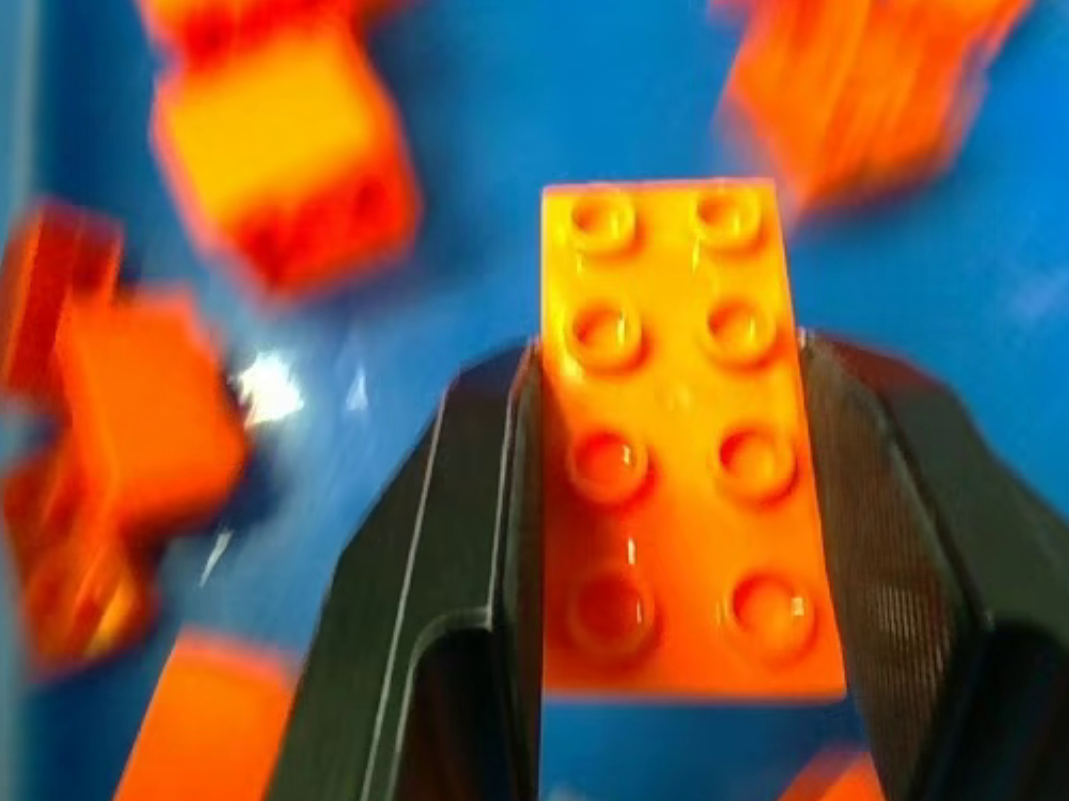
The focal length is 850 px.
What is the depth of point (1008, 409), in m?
0.15
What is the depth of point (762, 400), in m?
0.09
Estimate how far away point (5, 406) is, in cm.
13.7
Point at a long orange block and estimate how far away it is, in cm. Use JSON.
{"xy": [676, 436], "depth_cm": 9.3}
